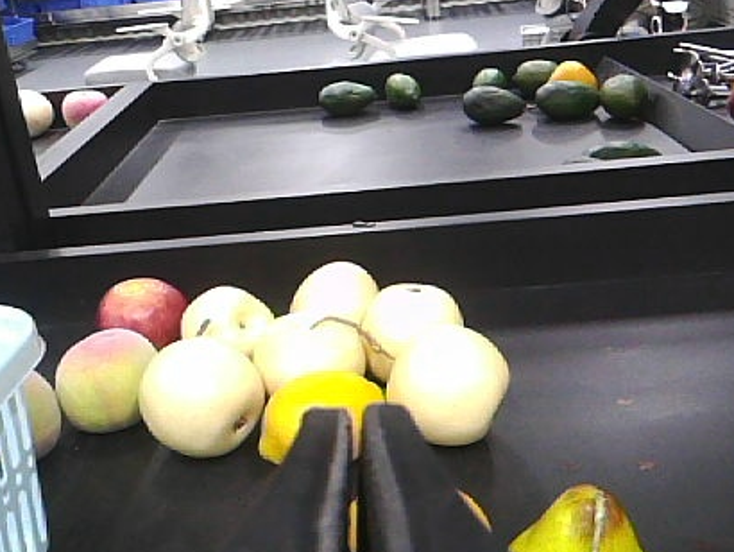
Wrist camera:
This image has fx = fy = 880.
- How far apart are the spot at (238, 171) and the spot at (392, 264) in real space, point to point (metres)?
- 0.496 meters
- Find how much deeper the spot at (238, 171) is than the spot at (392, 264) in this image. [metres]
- 0.428 meters
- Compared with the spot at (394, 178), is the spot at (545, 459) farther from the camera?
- no
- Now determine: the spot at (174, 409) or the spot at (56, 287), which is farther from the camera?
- the spot at (56, 287)
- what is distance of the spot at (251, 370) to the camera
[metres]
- 0.627 meters
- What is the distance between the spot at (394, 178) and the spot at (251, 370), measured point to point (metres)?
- 0.588 meters
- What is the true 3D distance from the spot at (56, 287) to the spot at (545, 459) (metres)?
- 0.498 meters
